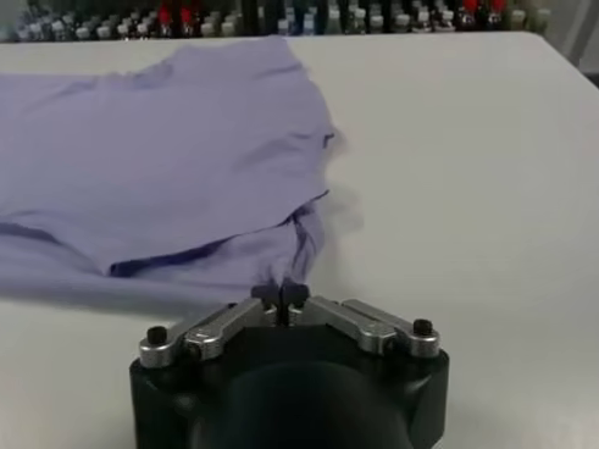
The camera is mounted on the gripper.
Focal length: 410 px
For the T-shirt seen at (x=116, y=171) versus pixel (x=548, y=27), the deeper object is pixel (x=548, y=27).
